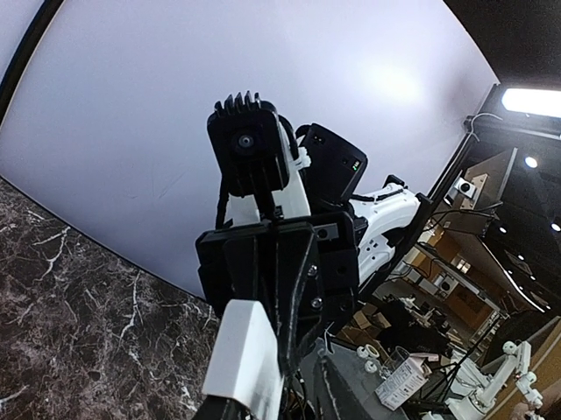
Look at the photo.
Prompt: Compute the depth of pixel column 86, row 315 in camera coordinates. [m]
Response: 0.369 m

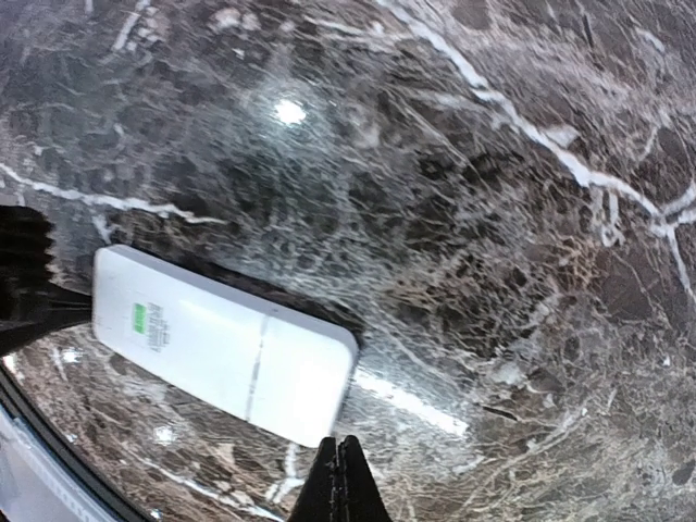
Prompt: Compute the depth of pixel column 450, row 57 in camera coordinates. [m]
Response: 0.125 m

